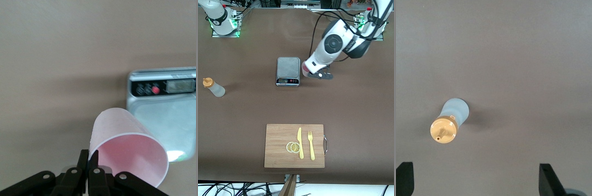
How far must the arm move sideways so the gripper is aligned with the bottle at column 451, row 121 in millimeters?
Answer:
68 mm to the left.
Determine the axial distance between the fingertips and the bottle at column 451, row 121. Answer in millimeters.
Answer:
261 mm.
